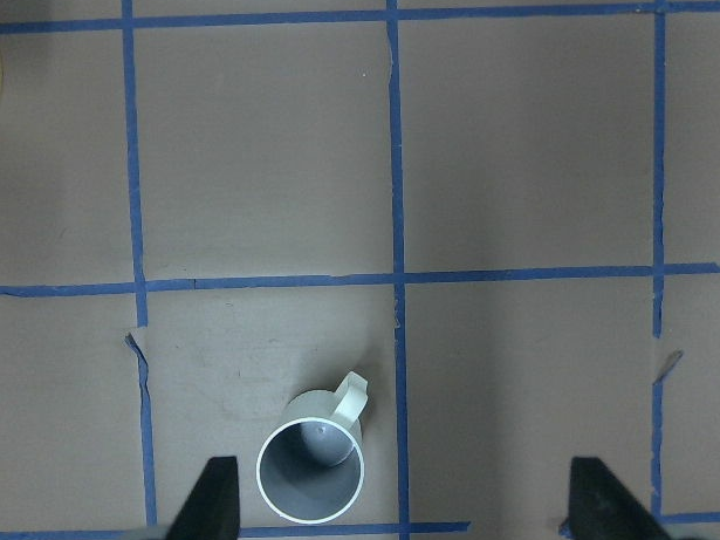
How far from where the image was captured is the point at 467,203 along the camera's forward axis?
50.1 cm

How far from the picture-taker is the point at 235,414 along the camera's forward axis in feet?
1.67

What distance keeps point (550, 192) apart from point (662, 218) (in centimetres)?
10.7

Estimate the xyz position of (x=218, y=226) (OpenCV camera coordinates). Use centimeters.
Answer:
(-13.1, -4.0, 50.0)

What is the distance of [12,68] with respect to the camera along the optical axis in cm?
49.2

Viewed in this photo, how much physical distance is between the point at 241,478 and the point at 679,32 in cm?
57.9

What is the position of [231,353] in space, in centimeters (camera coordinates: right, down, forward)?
(-12.0, 7.8, 50.6)

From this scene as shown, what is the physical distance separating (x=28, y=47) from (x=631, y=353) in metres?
0.62

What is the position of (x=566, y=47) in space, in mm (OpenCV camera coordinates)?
(187, -202, 496)

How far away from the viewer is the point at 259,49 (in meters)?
0.49

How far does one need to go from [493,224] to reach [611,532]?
1.315ft

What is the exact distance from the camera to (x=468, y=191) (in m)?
0.50

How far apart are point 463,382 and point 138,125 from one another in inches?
15.01

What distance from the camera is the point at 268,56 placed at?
494 millimetres

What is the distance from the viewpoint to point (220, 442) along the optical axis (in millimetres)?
510

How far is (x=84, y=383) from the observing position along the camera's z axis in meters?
0.51

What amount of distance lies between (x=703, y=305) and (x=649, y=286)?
0.179 feet

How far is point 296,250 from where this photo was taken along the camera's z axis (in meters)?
0.50
